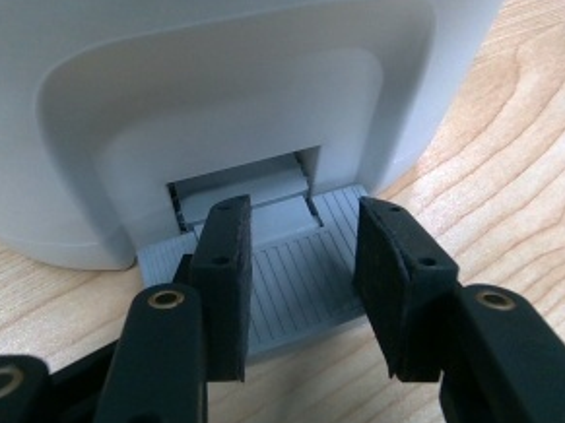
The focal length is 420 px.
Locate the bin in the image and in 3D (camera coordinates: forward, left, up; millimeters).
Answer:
(144, 86), at (68, 23, 21)

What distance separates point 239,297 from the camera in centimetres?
7.3

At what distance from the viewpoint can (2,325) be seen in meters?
0.110

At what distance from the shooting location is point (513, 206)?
140mm

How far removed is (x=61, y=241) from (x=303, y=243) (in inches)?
2.30

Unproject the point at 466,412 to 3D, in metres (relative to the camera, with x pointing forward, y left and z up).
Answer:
(0.066, -0.028, -0.031)

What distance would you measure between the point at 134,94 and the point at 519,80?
16.7 cm

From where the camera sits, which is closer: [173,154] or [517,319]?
[517,319]

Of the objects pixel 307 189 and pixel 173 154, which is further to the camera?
pixel 307 189

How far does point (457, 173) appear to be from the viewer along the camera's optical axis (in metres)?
0.147

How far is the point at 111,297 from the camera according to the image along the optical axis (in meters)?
0.117

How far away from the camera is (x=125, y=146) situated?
3.23 inches

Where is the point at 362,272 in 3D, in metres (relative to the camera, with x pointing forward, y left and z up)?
(0.092, -0.017, -0.013)

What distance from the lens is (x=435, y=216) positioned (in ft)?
0.449

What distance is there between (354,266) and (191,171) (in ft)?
0.144

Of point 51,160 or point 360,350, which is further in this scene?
point 360,350

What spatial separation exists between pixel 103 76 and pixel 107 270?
7.4 centimetres

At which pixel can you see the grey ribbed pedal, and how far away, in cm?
(294, 278), 9.8 cm

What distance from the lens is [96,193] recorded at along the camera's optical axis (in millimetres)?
88
